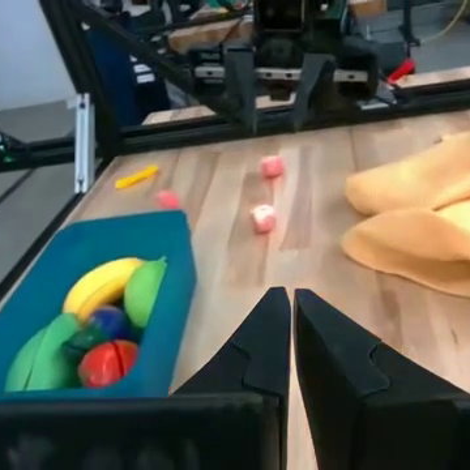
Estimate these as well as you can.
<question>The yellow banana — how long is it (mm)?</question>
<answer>77</answer>
